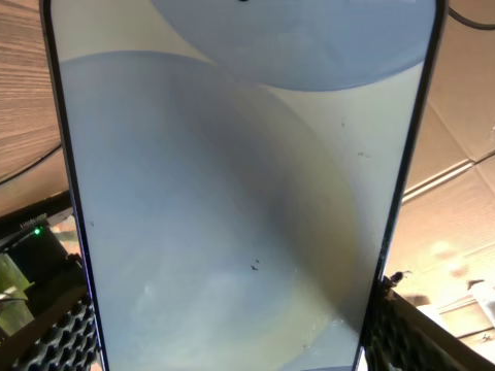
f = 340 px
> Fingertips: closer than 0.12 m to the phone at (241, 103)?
Yes.
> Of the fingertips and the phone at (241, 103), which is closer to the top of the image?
The phone at (241, 103).
